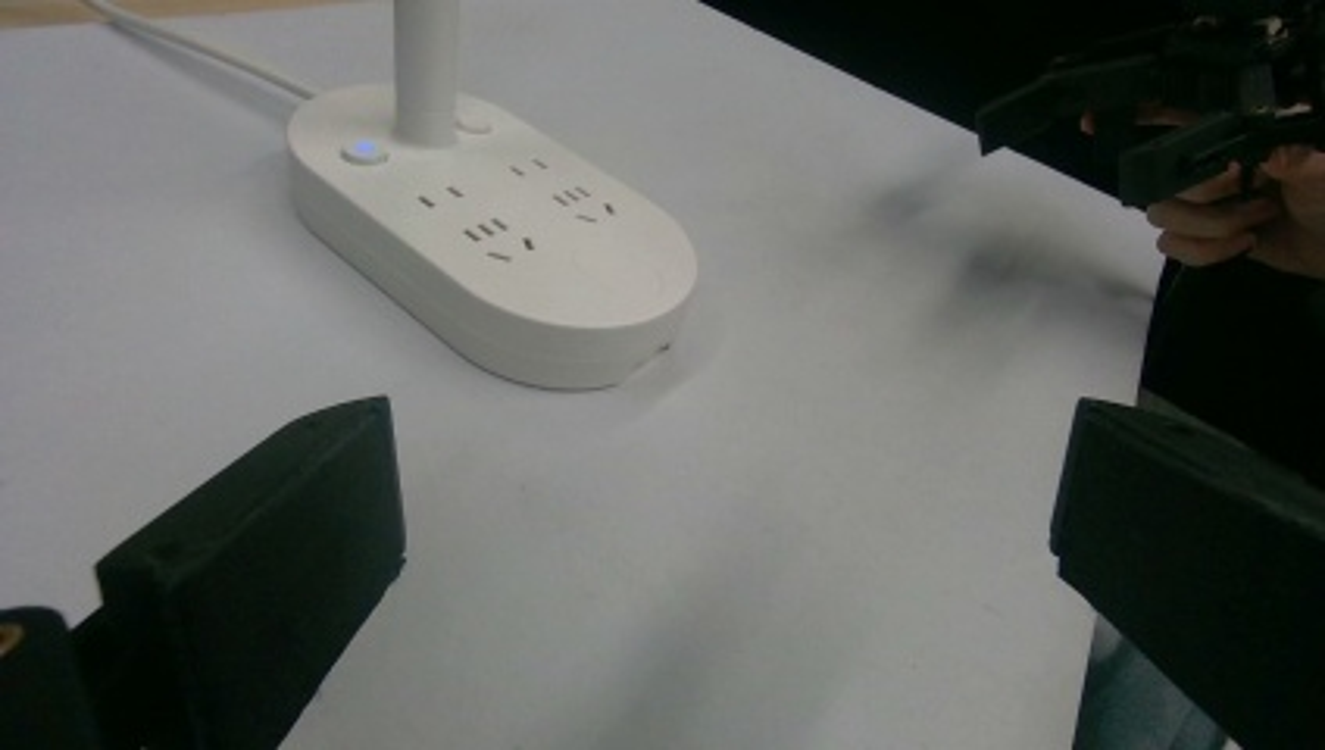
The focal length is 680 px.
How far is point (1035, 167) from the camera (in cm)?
51.8
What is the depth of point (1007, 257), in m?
0.398
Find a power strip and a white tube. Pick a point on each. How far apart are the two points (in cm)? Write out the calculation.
Power strip: pixel (535, 260), depth ≈ 23.3 cm
White tube: pixel (420, 101), depth ≈ 25.2 cm
Gap in the image plane ≈ 7.9 cm
Depth gap = 25.2 − 23.3 = 1.9 cm
Straight-line distance = √(gap in the image plane² + depth gap²) = √(7.9² + 1.9²) = 8.1 cm
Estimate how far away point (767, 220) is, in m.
0.359
